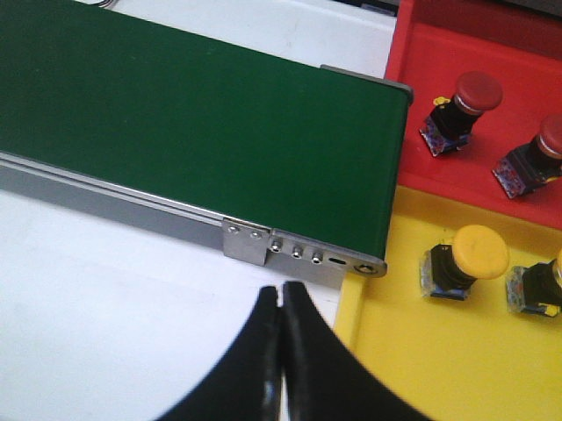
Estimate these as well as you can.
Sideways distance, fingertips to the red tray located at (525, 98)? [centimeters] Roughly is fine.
Should be 25 centimeters to the right.
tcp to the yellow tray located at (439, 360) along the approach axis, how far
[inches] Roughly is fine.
That'd be 6 inches.
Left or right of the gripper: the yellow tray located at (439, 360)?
From what I can see, right.
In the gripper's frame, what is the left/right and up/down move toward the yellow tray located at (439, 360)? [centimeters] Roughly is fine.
Move 12 centimeters to the right and 15 centimeters down.
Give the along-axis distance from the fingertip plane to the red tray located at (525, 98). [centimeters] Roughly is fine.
About 36 centimeters.
